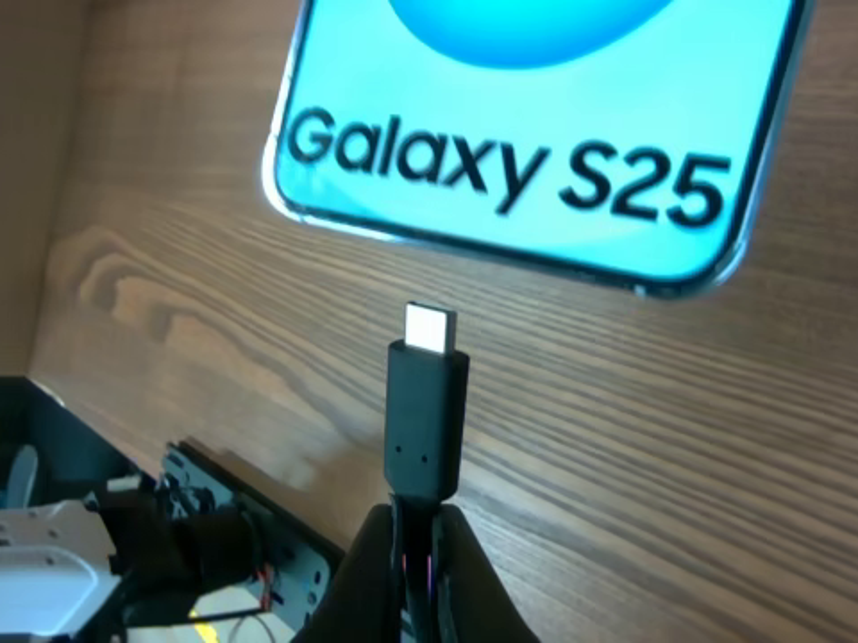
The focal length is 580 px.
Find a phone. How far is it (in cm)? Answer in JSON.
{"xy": [537, 133], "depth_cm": 7.7}
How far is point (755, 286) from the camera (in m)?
0.299
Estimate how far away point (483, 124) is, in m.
0.080
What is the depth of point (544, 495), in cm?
36.0
